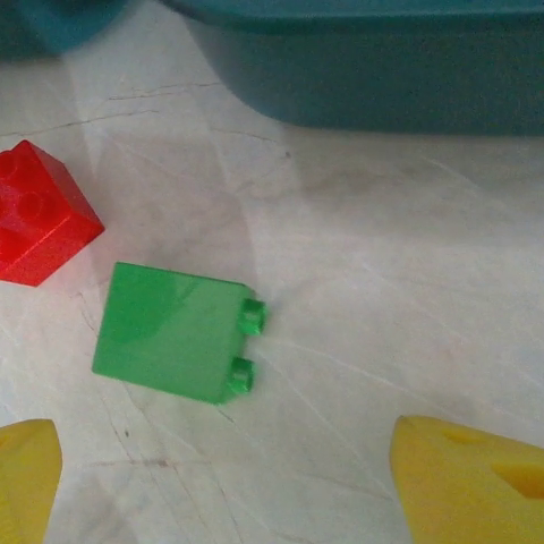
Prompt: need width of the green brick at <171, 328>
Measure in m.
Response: About 0.040 metres

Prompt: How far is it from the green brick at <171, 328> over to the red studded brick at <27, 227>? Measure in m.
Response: About 0.053 metres

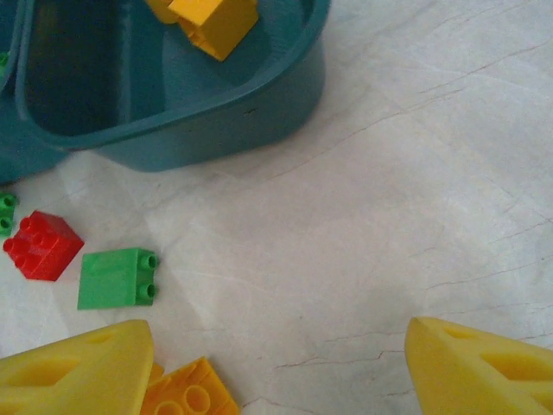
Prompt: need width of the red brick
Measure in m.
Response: About 0.036 metres

